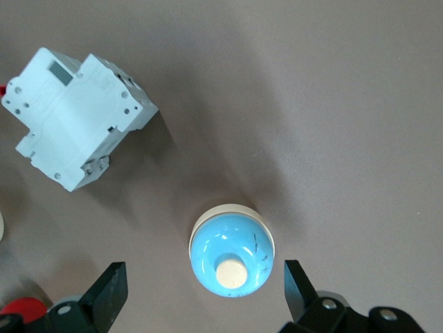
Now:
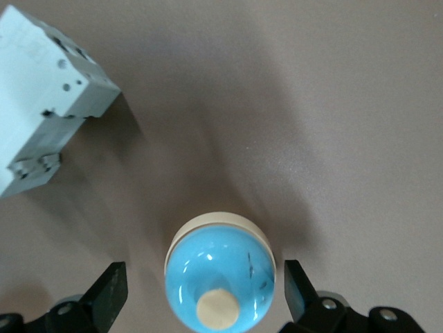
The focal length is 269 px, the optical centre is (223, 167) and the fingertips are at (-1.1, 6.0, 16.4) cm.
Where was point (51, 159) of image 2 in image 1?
[104, 161]
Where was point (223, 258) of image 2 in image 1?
[235, 237]
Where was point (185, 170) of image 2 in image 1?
[205, 170]
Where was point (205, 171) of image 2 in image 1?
[220, 171]
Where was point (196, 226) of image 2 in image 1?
[214, 214]
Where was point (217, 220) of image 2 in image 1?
[229, 209]
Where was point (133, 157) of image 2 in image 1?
[165, 159]
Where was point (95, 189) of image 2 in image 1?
[135, 183]
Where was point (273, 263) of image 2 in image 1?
[272, 242]
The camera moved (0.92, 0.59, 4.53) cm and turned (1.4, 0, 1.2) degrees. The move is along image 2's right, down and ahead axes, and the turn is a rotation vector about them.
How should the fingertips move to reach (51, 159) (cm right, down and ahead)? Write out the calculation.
Match in image 1: (104, 161)
Lens distortion: small
With the camera's turn undone = (104, 161) rotated by (-1.4, 0, -1.2) degrees = (104, 170)
Shift in x = 104 - 51 = 53 px
Pixels from centre = 104 - 223 = -119 px
Depth = (focal length * move right - pixels from centre * move ahead) / shift = (269 * 0.92 - (-119) * 4.53) / 53 = (247.48 - (-539.07)) / 53 = 786.55 / 53 = 14.8 cm
Right of the camera = (x - centre x) * depth / focal length = (51 - 223) * 14.8 / 269 = -9.5 cm
Down from the camera = (y - centre y) * depth / focal length = (159 - 167) * 14.8 / 269 = -0.4 cm
From the fingertips = (right, down, depth) - fingertips = (-9.5, -0.4, 14.8) - (-1.1, 6.0, 16.4) = (-8.4, -6.4, -1.6) cm
If I closed now, would that point be between the fingertips? no
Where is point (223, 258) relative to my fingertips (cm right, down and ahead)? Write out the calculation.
Match in image 1: (235, 237)
Lens distortion: small
With the camera's turn undone = (235, 237) rotated by (-1.4, 0, -1.2) degrees = (237, 244)
Shift in x = 237 - 223 = 14 px
Pixels from centre = 237 - 223 = 14 px
Depth = (focal length * move right - pixels from centre * move ahead) / shift = (269 * 0.92 - 14 * 4.53) / 14 = (247.48 - 63.42) / 14 = 184.06 / 14 = 13.1 cm
Right of the camera = (x - centre x) * depth / focal length = (223 - 223) * 13.1 / 269 = 0.0 cm
Down from the camera = (y - centre y) * depth / focal length = (258 - 167) * 13.1 / 269 = 4.4 cm
From the fingertips = (right, down, depth) - fingertips = (0.0, 4.4, 13.1) - (-1.1, 6.0, 16.4) = (1.1, -1.6, -3.3) cm
If I closed now, would that point be between the fingertips? no
